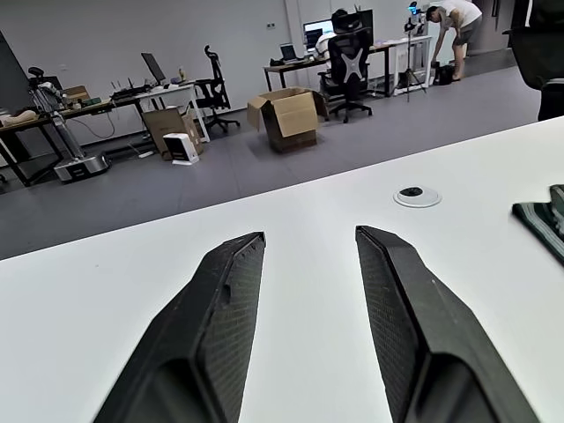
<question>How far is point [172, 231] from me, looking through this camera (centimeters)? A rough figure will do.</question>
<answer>~45 centimeters</answer>
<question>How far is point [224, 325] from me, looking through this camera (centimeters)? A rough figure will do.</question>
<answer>~6 centimeters</answer>
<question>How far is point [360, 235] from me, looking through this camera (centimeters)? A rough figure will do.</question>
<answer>~9 centimeters</answer>
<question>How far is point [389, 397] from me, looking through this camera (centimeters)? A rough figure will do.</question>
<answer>~7 centimeters</answer>
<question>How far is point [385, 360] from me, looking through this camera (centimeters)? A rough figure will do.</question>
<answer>~7 centimeters</answer>
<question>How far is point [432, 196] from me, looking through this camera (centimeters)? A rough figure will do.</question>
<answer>~41 centimeters</answer>
